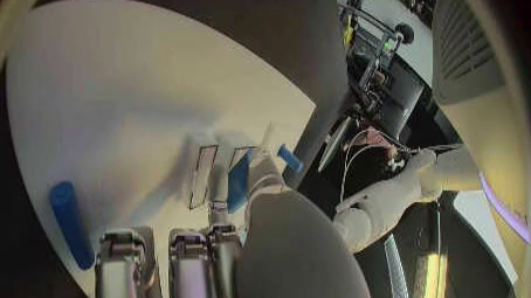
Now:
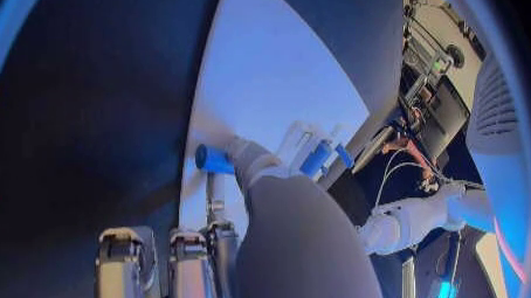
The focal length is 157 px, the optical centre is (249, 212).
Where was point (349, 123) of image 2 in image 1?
[288, 120]
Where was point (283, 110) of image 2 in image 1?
[157, 130]
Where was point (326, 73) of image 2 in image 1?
[215, 59]
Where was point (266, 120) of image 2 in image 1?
[134, 153]
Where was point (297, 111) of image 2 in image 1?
[185, 124]
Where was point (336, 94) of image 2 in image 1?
[248, 85]
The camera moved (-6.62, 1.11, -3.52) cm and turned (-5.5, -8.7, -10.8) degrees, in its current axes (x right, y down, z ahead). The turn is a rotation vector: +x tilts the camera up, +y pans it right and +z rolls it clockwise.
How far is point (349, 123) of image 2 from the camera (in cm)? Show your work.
Match in image 1: (288, 120)
Lens distortion: too large to triangulate
Depth ≈ 23.7 cm
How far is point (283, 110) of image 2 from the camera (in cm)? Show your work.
Match in image 1: (157, 130)
Lens distortion: too large to triangulate
Depth ≈ 12.4 cm
